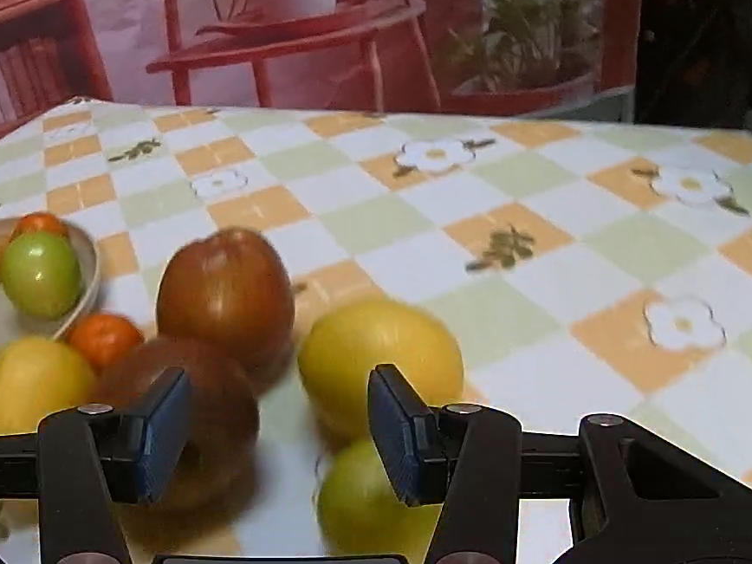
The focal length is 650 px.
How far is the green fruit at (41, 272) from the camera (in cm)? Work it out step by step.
Actual span ≈ 4.7 cm
Endpoints: (41, 231), (41, 318)
Span in the image = 318 − 231 = 87 px
Distance = focal length × actual span / span in the image = 650 × 4.7 / 87 = 35.1 cm
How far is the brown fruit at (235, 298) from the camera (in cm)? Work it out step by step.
Actual span ≈ 6.1 cm
Endpoints: (170, 260), (290, 330)
Span in the image = √((290 − 170)² + (330 − 260)²) = 139 px
Distance = focal length × actual span / span in the image = 650 × 6.1 / 139 = 28.5 cm
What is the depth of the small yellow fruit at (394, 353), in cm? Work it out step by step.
Actual span ≈ 5.6 cm
Endpoints: (305, 390), (449, 332)
Span in the image = √((449 − 305)² + (390 − 332)²) = 155 px
Distance = focal length × actual span / span in the image = 650 × 5.6 / 155 = 23.5 cm
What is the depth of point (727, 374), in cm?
22.1
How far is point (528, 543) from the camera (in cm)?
18.2
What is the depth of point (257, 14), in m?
0.95
